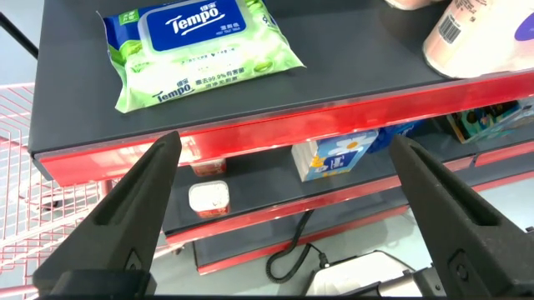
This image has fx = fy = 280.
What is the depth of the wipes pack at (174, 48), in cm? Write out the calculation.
Actual span ≈ 17.9 cm
Opposite edges: (113, 65), (275, 23)
Apparent span = √((275 - 113)² + (65 - 23)²) = 167 px
Distance from the camera = focal length × actual span / apparent span = 280 × 17.9 / 167 = 30.0 cm
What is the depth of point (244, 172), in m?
0.722
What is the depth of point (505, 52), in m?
0.311
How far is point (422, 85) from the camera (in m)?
0.340
